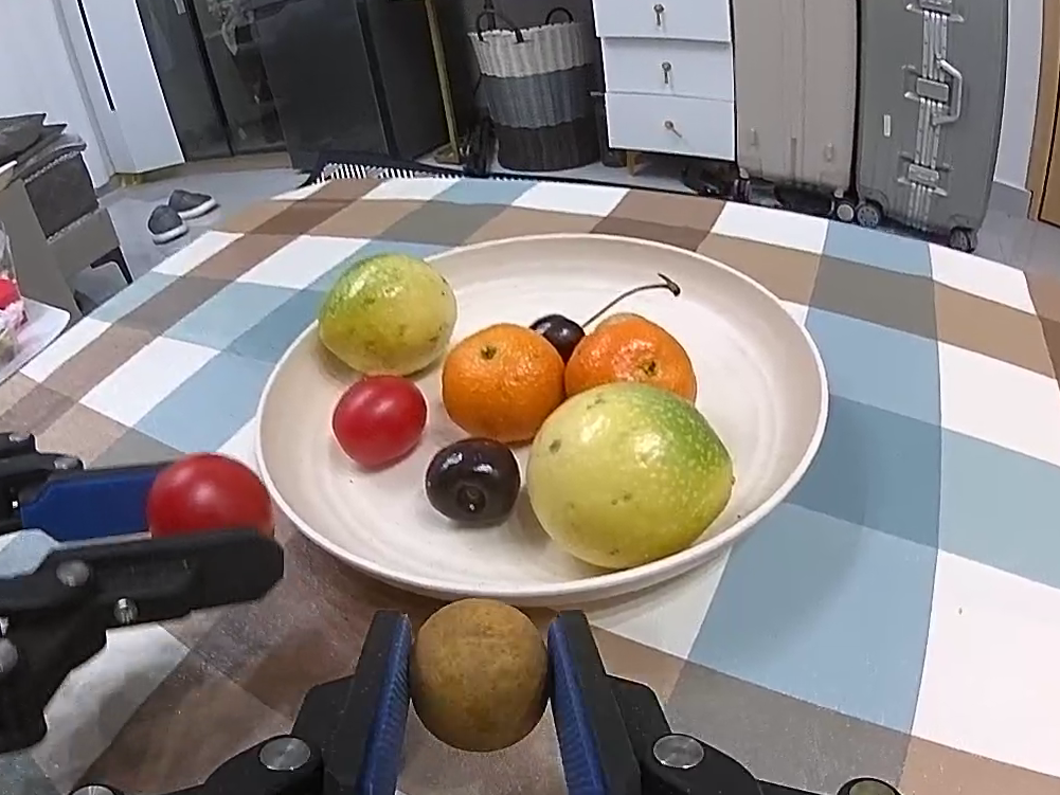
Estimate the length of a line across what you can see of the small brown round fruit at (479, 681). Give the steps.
Actual span ≈ 2.8 cm
Opposite edges: (479, 599), (479, 753)
Apparent span = 753 - 599 = 154 px
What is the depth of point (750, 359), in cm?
23.0
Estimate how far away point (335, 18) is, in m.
1.670
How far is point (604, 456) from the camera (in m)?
0.151
